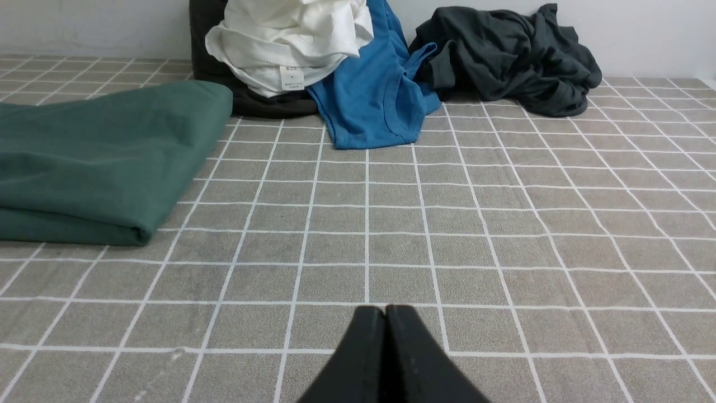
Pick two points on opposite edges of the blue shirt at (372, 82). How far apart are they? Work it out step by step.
Physical size ~ 11.9 cm
Opposite edges: (342, 61), (424, 117)
Size in pixels = sqrt((424 - 342)**2 + (117 - 61)**2) = 99 px
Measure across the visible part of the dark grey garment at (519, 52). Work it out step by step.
Physical size ~ 25.2 cm
Opposite edges: (416, 29), (600, 71)
Size in pixels = sqrt((600 - 416)**2 + (71 - 29)**2) = 189 px
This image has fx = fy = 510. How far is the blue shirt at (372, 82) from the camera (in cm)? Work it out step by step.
Depth = focal length * physical size / size in pixels = 510 * 11.9 / 99 = 61.3 cm
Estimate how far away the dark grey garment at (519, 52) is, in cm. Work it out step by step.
Depth = focal length * physical size / size in pixels = 510 * 25.2 / 189 = 68.0 cm
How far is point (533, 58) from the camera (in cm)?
65.5
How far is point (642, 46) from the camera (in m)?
0.756
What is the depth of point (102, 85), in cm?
64.4
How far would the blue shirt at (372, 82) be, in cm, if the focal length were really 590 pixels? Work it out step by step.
Depth = focal length * physical size / size in pixels = 590 * 11.9 / 99 = 70.9 cm
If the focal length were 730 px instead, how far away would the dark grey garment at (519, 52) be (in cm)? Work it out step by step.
Depth = focal length * physical size / size in pixels = 730 * 25.2 / 189 = 97.3 cm
